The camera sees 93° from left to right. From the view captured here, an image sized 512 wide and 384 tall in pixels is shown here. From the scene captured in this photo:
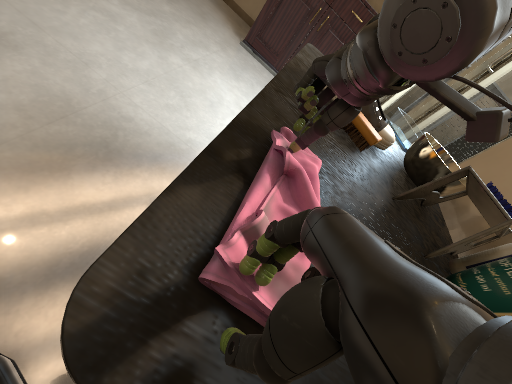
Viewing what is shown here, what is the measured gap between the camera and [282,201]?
0.28 m

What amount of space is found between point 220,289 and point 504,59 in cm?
158.4

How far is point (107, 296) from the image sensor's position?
15.0 cm

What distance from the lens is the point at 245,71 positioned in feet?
6.87

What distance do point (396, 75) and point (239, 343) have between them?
8.69 inches

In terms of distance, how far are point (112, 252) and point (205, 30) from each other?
93.90 inches

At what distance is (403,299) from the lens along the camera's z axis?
6.8 centimetres

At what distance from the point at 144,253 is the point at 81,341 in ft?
0.19

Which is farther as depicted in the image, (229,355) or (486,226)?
(486,226)

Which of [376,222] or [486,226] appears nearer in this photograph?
[376,222]

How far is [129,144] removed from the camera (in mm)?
1057

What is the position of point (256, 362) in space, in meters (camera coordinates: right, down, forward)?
(0.000, 0.077, 0.109)

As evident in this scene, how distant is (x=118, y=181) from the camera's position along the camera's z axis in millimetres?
944

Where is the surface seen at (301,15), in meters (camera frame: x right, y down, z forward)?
(0.389, -1.508, 2.058)

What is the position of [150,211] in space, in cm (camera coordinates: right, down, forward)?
(-8.5, 1.6, 19.4)

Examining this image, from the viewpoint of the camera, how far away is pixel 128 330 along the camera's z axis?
14.8cm

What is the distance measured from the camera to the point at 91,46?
4.006 feet

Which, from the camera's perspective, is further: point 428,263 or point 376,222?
point 428,263

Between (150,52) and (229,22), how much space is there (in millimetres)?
1375

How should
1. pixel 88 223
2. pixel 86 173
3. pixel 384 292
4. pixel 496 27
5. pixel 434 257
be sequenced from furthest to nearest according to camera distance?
pixel 86 173 > pixel 88 223 > pixel 434 257 > pixel 496 27 > pixel 384 292

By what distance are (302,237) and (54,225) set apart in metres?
0.91

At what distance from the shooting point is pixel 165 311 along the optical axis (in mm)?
164

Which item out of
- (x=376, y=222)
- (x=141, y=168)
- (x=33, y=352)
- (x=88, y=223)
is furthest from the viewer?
(x=141, y=168)
